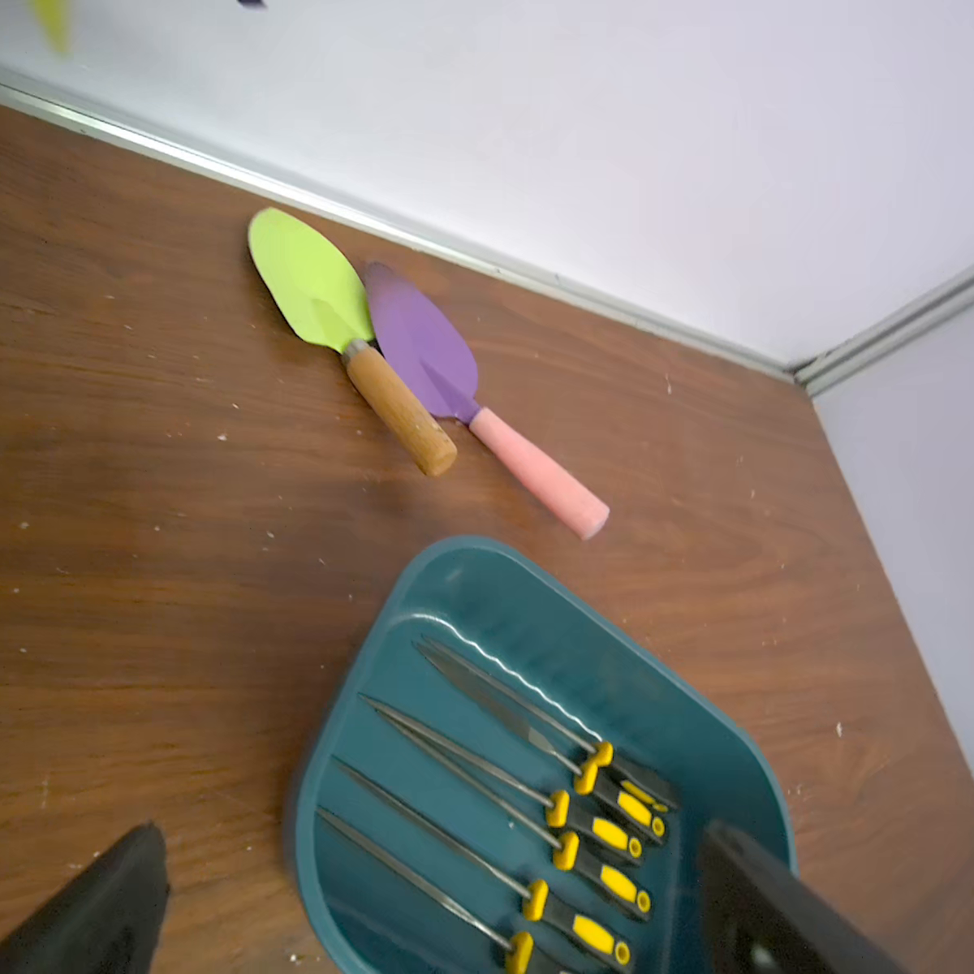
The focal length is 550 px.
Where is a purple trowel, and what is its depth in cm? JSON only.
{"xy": [427, 353], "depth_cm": 36.1}
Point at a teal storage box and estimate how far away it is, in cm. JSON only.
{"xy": [476, 596], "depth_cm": 27.4}
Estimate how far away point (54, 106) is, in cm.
30.0
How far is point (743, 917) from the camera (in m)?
0.074
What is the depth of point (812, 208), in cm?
46.7
